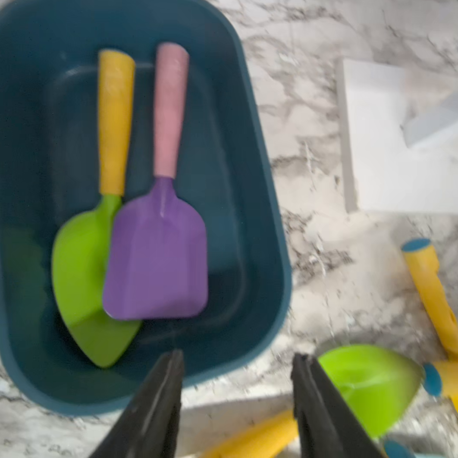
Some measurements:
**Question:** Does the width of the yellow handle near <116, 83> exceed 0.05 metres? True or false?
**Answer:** false

